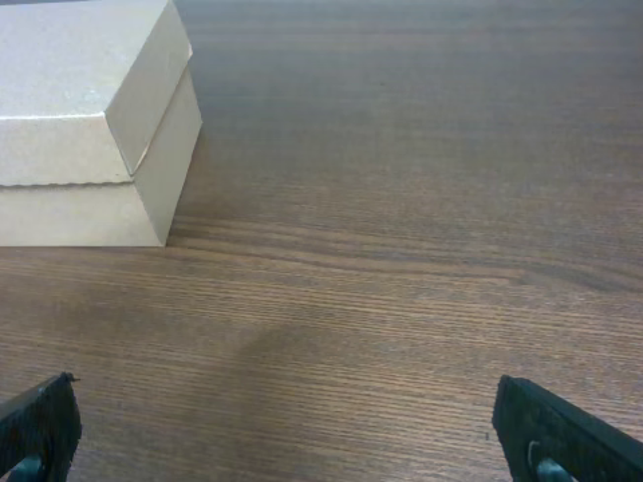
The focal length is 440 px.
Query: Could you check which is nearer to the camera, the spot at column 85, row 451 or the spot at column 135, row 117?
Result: The spot at column 85, row 451
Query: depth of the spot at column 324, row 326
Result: Roughly 9.4 inches
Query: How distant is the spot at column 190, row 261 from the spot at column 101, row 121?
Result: Roughly 4.0 inches
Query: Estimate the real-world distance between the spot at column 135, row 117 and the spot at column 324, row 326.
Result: Roughly 6.0 inches
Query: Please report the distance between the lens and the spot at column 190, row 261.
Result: Roughly 10.6 inches
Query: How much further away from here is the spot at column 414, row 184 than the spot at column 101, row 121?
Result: Roughly 4.5 inches
